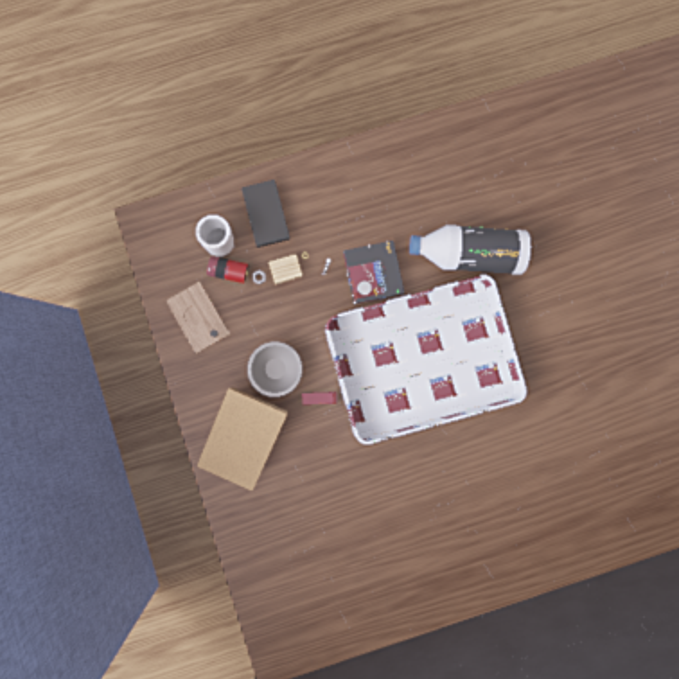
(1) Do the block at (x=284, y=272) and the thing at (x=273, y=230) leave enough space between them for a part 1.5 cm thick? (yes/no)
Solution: yes
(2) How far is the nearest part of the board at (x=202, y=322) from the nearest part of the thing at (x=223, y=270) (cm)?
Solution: 1.7 cm
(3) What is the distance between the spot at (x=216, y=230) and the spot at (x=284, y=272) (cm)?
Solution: 13.2 cm
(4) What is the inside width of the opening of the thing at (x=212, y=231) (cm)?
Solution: 4.2 cm
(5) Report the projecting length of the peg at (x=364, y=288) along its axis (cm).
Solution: 0.6 cm
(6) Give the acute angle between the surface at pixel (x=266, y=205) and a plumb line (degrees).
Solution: 90°
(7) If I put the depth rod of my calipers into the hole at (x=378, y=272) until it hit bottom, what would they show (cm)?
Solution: 0.4 cm
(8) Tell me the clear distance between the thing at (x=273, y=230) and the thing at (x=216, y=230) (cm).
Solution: 3.3 cm
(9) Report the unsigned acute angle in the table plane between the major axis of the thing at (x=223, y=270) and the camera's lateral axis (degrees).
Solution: 12°
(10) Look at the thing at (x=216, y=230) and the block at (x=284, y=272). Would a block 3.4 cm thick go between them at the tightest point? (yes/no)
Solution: yes
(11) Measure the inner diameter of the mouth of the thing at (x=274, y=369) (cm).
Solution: 7.5 cm
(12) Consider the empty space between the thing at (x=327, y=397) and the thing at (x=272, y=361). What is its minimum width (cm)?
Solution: 2.2 cm
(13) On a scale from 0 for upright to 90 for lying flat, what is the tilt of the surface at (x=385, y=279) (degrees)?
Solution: 84°
